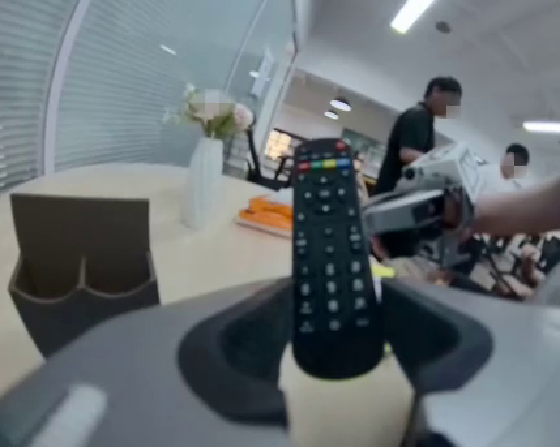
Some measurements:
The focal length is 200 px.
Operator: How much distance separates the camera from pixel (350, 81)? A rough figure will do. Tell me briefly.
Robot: Roughly 2.6 m from the viewpoint.
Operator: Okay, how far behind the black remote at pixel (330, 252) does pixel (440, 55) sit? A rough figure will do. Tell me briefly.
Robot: About 1.8 m.
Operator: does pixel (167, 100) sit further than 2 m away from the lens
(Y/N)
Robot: N.
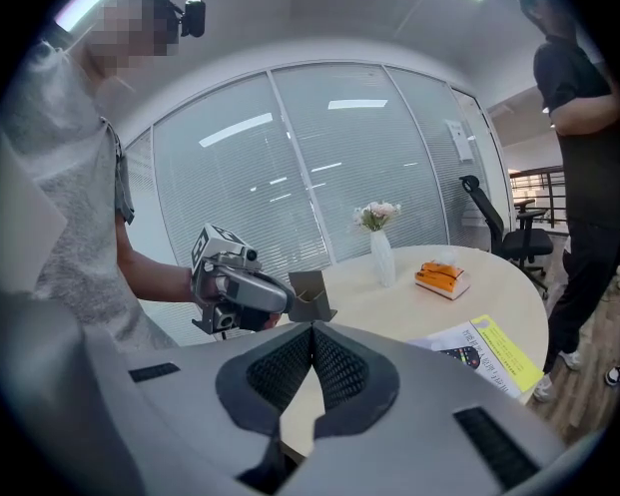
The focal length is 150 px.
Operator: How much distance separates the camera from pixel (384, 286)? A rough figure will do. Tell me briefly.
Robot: Roughly 0.5 m from the viewpoint.
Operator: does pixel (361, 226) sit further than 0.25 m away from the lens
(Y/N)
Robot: Y.
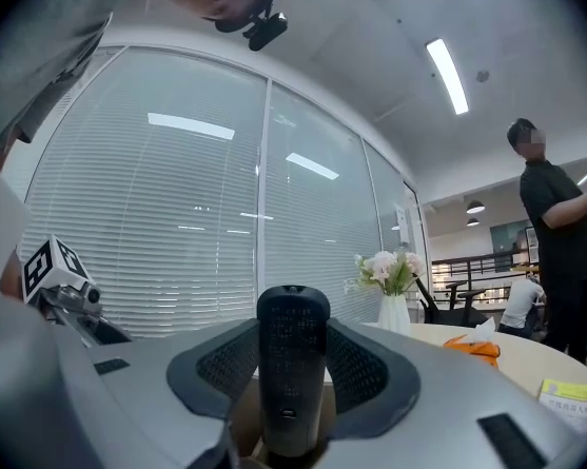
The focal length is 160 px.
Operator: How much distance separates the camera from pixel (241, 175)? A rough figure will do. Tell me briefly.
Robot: Roughly 0.7 m from the viewpoint.
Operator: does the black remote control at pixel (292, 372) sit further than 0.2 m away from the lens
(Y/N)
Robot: N.
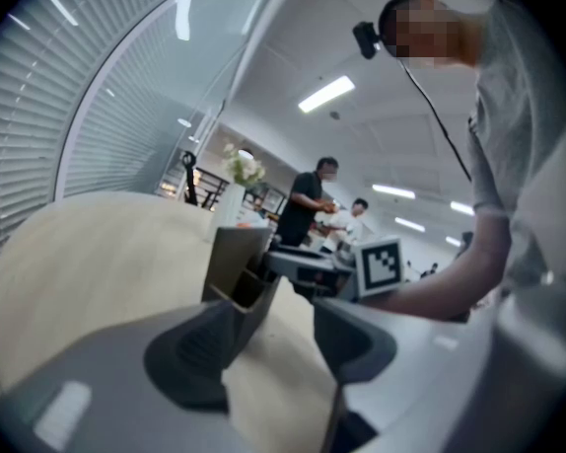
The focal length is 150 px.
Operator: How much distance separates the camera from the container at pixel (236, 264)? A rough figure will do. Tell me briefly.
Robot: Roughly 0.2 m from the viewpoint.
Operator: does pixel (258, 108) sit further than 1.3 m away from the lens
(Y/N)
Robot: Y.
